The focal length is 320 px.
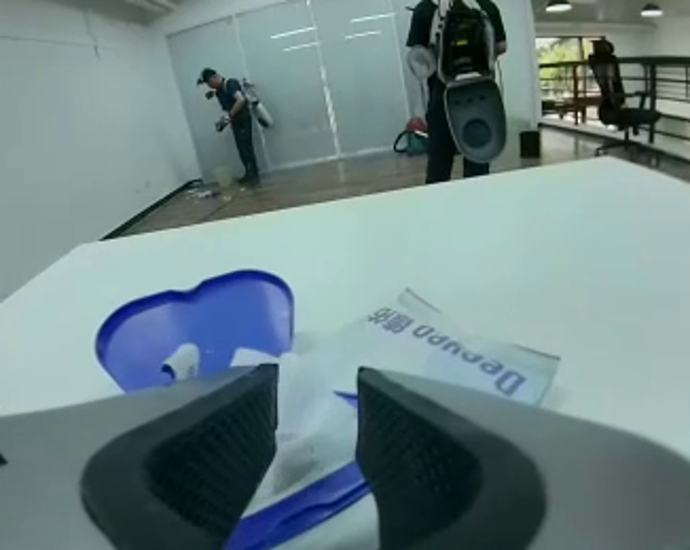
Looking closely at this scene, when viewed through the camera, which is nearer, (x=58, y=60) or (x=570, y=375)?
(x=570, y=375)

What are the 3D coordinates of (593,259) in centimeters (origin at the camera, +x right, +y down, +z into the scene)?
(20.0, -0.6, 22.8)

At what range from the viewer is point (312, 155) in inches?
174.38

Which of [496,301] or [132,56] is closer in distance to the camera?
[496,301]

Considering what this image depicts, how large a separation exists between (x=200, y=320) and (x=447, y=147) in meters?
1.91

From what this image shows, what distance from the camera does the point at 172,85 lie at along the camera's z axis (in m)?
3.77

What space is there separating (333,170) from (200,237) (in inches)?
146.25

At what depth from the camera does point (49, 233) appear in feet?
6.72

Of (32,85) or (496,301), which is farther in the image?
(32,85)

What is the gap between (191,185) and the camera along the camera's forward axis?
442.8 cm

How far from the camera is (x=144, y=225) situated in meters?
3.08

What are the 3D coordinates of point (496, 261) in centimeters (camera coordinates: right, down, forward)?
(12.4, -0.9, 25.4)

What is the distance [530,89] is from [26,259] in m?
6.26

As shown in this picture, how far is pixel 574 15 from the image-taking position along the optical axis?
3.88 metres

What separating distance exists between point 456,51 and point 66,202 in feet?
10.69

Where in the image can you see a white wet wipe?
(307, 426)

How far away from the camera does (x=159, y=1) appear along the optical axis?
2.69 metres

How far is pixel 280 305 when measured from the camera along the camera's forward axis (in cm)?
17.8
